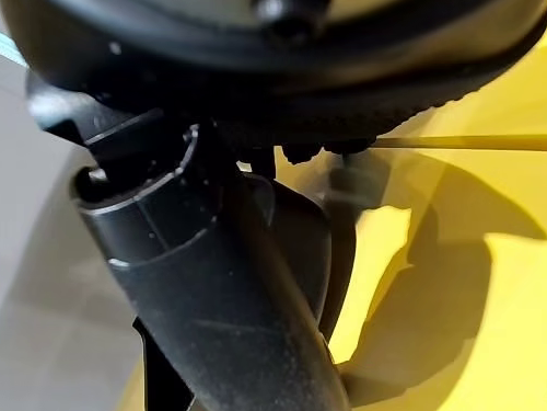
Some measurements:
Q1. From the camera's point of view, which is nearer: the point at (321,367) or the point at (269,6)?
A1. the point at (269,6)

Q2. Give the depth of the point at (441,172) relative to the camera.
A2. 110 millimeters

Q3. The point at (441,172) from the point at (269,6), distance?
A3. 87 millimeters

